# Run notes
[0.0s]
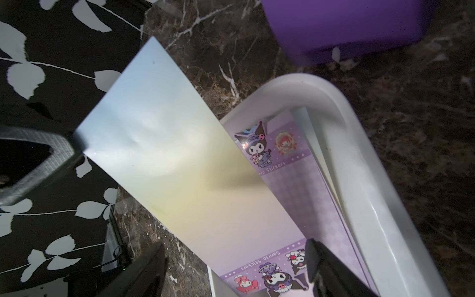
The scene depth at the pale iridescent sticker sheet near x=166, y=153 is 11.8 cm.
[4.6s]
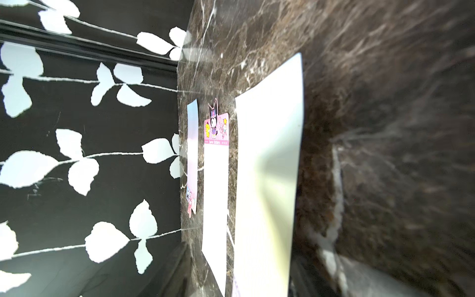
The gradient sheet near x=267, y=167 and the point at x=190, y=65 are 30.6 cm apart.
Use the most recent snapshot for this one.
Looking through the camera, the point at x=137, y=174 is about 50.3 cm away.
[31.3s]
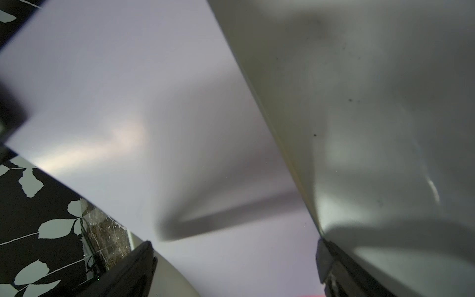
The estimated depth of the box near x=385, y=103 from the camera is 7.4 cm.
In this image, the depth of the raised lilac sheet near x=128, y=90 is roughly 6.5 cm.
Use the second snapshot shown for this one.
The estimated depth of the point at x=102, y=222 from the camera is 45.8 cm.
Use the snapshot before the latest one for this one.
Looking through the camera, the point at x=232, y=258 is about 18.2 cm away.
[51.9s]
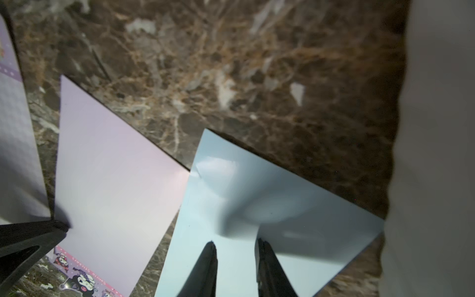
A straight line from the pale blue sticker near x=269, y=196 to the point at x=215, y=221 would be 3.8 cm long.
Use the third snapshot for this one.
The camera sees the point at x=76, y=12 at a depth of 6.0 cm.
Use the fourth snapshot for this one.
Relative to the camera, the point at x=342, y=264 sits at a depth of 8.8 cm.
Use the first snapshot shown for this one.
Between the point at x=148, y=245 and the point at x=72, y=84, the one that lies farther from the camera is the point at x=72, y=84.
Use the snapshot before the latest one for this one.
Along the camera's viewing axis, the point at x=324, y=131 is 9.1 cm out.
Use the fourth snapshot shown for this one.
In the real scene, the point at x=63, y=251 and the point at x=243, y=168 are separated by 21.7 cm, point to point.
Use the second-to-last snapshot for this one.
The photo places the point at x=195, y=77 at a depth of 6.2 cm.
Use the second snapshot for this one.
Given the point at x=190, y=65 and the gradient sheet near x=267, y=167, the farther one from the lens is the point at x=190, y=65.
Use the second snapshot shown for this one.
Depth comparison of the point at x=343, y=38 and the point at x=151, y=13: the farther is the point at x=151, y=13.
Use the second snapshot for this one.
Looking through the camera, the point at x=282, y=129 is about 11.0 cm away.
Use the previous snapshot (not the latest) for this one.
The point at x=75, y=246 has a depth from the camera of 67.4 cm.
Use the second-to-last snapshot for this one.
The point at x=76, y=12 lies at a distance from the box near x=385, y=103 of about 12.8 cm.
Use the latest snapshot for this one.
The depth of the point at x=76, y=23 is 8.3 cm.
